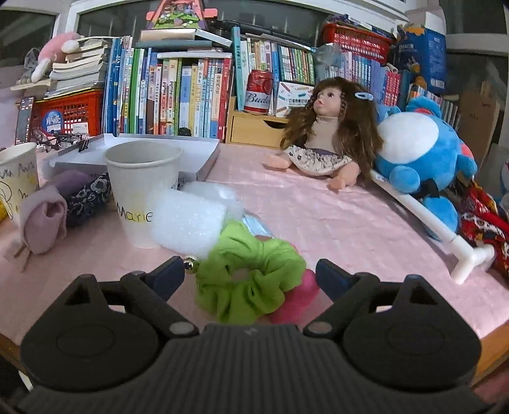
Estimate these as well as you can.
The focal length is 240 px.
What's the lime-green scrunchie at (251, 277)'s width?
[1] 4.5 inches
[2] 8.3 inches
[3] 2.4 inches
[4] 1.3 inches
3
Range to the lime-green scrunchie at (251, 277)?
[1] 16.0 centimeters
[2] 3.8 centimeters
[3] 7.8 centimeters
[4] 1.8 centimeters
1
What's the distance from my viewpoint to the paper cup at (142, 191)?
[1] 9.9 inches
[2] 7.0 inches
2
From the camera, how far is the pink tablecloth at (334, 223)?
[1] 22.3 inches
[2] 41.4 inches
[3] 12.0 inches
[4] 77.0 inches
3
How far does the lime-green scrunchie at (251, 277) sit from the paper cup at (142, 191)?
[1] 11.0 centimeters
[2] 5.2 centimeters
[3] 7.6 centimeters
1
